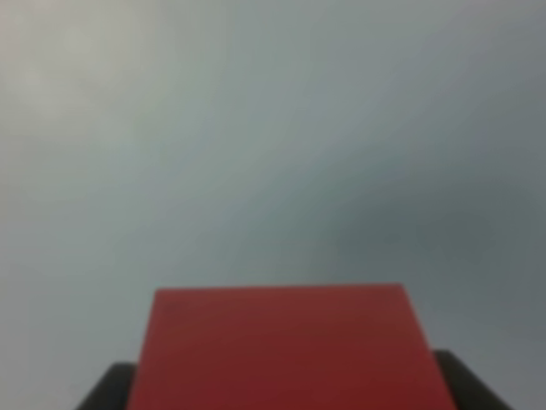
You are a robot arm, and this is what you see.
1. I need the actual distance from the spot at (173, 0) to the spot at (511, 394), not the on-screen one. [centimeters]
19 centimeters
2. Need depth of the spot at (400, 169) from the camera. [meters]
0.27 meters
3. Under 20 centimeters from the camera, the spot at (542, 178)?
no
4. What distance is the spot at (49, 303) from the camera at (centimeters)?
28 centimeters
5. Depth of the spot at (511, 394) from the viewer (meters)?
0.29 meters
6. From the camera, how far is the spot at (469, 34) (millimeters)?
260 millimeters
